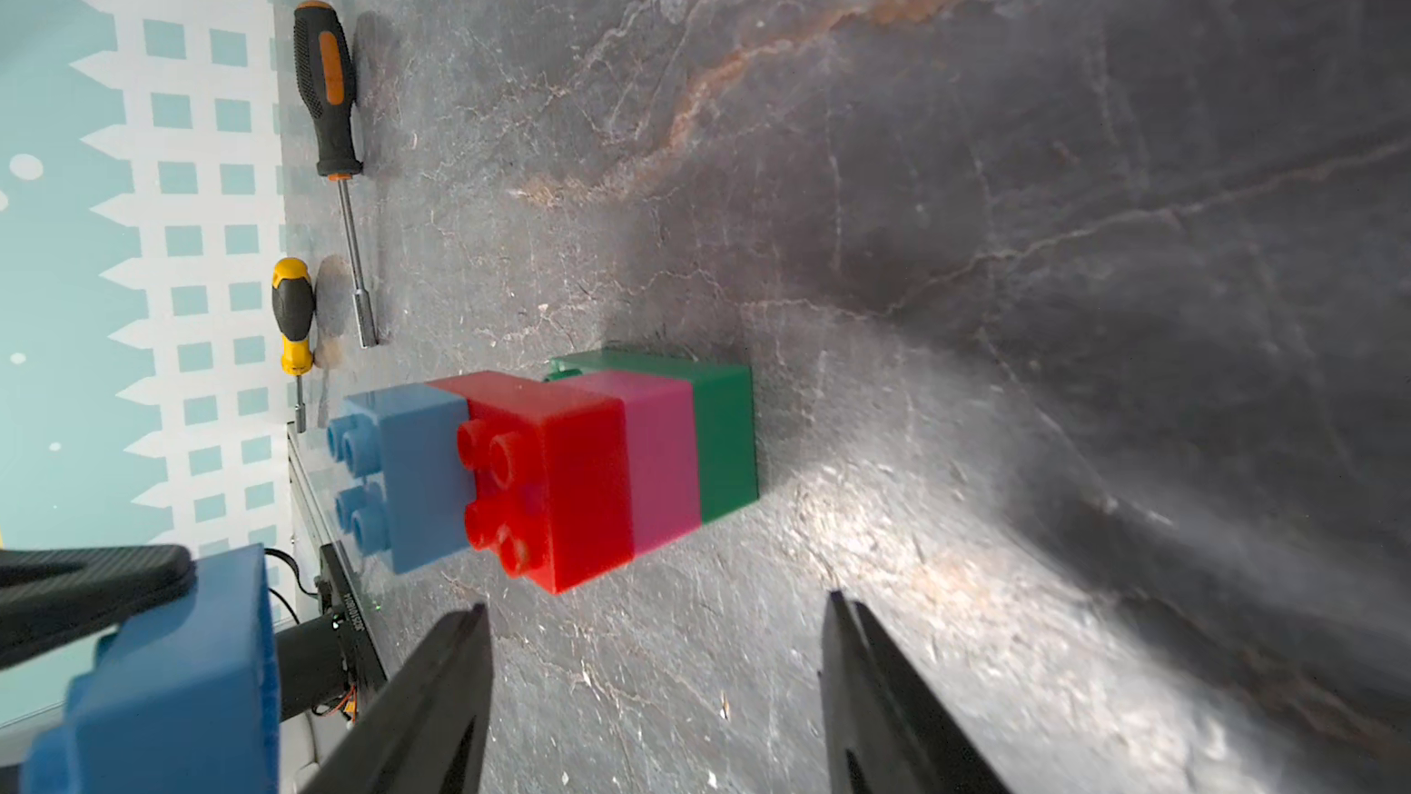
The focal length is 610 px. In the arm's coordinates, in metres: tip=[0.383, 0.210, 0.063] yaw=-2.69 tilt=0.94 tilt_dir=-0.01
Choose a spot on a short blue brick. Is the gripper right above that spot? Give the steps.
Short blue brick: pixel (393, 432)
Where the gripper would land: (862, 563)
Error right in the image ≈ -0.063 m
Error up in the image ≈ 0.025 m
Image right, in the arm's axes = (cos(yaw), sin(yaw)) = (cos(-2.69), sin(-2.69)) = (-0.900, -0.436)
Image up, in the arm's axes = (-sin(yaw), cos(yaw)) = (0.436, -0.900)
Move = error right × image right + error up × image up = -0.063 × (-0.900, -0.436) + 0.025 × (0.436, -0.900) = (0.068, 0.005) m
Target = tip + move = (0.383, 0.210) + (0.068, 0.005) = (0.451, 0.215) m
Length of the move = √(0.068² + 0.005²) = 0.068 m
Lined up (within 0.02 m)? 0.068 ≥ 0.02, so no
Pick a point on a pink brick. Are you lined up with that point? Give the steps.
Pink brick: pixel (659, 398)
Where the gripper would land: (862, 563)
Error right in the image ≈ -0.031 m
Error up in the image ≈ 0.032 m
Image right, in the arm's axes = (cos(yaw), sin(yaw)) = (cos(-2.69), sin(-2.69)) = (-0.900, -0.436)
Image up, in the arm's axes = (-sin(yaw), cos(yaw)) = (0.436, -0.900)
Move = error right × image right + error up × image up = -0.031 × (-0.900, -0.436) + 0.032 × (0.436, -0.900) = (0.042, -0.015) m
Target = tip + move = (0.383, 0.210) + (0.042, -0.015) = (0.425, 0.195) m
Length of the move = √(0.042² + (-0.015)²) = 0.045 m
Lined up (within 0.02 m)? 0.045 ≥ 0.02, so no
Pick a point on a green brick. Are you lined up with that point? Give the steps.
Green brick: pixel (720, 380)
Where the gripper would land: (862, 563)
Error right in the image ≈ -0.031 m
Error up in the image ≈ 0.033 m
Image right, in the arm's axes = (cos(yaw), sin(yaw)) = (cos(-2.69), sin(-2.69)) = (-0.900, -0.436)
Image up, in the arm's axes = (-sin(yaw), cos(yaw)) = (0.436, -0.900)
Move = error right × image right + error up × image up = -0.031 × (-0.900, -0.436) + 0.033 × (0.436, -0.900) = (0.042, -0.016) m
Target = tip + move = (0.383, 0.210) + (0.042, -0.016) = (0.425, 0.194) m
Length of the move = √(0.042² + (-0.016)²) = 0.045 m
Lined up (within 0.02 m)? 0.045 ≥ 0.02, so no
